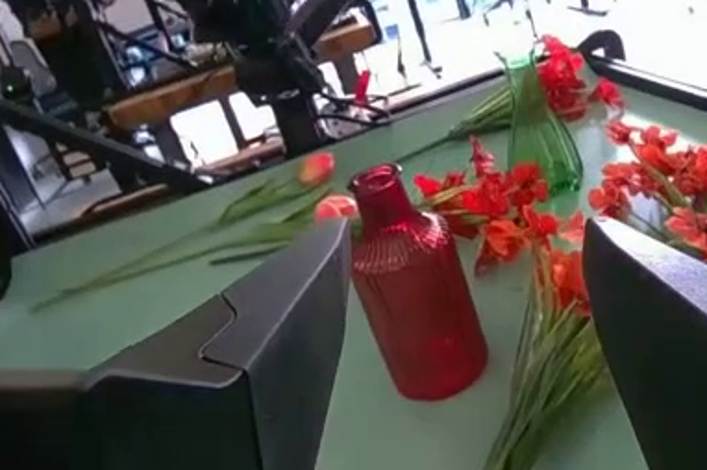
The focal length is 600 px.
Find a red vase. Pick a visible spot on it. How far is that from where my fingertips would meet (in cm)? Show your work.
Where the fingertips would meet: at (483, 250), depth ≈ 10.9 cm
Red vase: at (409, 274), depth ≈ 30.0 cm
Ahead = object depth - fingertip depth = 30.0 - 10.9 = 19.1 cm
Right of the fingertips ≈ -1.8 cm
Down from the fingertips ≈ 4.5 cm
Total distance = √(ahead² + right² + down²) = √(19.1² + (-1.8)² + 4.5²) = 19.7 cm
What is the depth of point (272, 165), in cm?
74.7
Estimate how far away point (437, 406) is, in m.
0.312
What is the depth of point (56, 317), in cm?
52.9
